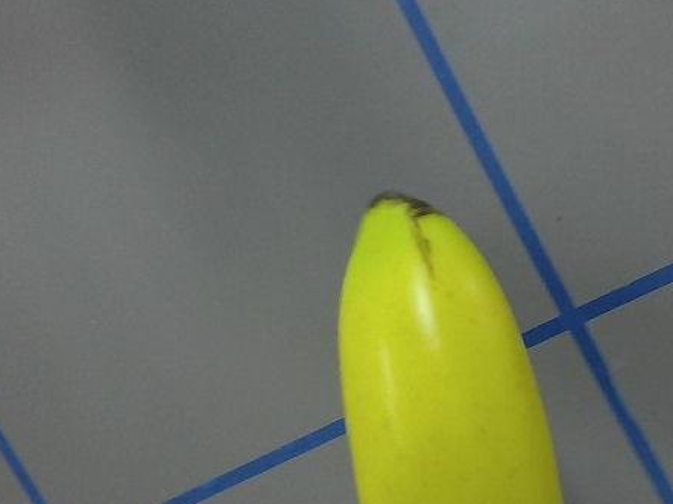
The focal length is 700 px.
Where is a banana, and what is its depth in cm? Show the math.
Position in the image: (456, 477)
Edge pixels: (348, 428), (538, 397)
Size in pixels = sqrt((538 - 348)**2 + (428 - 397)**2) = 193 px
Actual size ~ 4.0 cm
Distance = focal length * actual size / size in pixels = 700 * 4.0 / 193 = 14.5 cm
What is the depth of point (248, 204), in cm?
43.9
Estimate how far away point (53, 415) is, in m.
0.483
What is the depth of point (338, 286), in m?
0.437
